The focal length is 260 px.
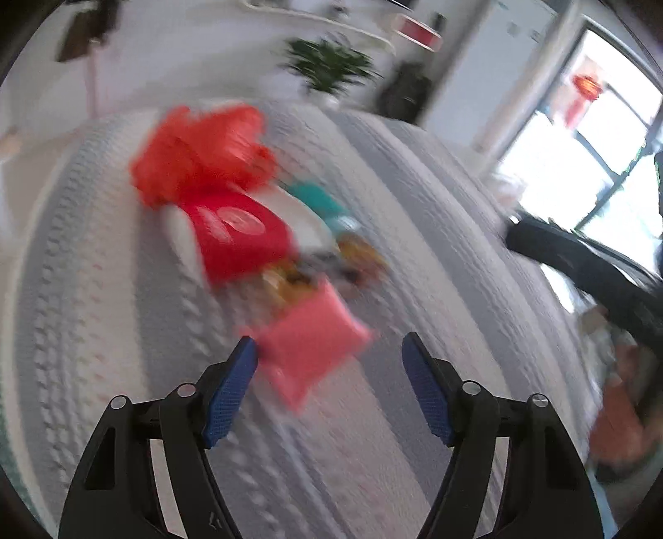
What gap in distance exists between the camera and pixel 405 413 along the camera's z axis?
0.123m

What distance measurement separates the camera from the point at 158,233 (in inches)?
5.22

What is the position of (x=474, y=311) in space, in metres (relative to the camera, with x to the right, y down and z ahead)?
(0.118, 0.031, 0.185)

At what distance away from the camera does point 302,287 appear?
0.136 m

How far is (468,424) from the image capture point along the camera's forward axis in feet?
0.180

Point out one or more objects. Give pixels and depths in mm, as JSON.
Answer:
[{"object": "pink packet", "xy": [313, 348], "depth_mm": 111}]

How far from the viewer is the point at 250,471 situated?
3.34 inches

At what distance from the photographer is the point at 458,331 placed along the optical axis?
16.7 centimetres

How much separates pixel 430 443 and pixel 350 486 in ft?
0.175

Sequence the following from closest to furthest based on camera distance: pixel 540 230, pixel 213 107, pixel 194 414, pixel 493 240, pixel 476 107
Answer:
pixel 194 414 < pixel 540 230 < pixel 213 107 < pixel 493 240 < pixel 476 107

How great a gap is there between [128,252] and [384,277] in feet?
0.554

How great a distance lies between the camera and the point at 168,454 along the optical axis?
4.1 centimetres

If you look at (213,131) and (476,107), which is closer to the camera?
(213,131)

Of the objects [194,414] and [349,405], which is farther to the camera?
[349,405]

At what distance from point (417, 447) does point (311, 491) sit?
0.063 meters

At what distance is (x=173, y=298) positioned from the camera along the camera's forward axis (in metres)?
0.116

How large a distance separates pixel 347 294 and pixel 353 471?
0.101 m

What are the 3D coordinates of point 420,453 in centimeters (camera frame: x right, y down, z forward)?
(5.0, 10.0, 11.1)
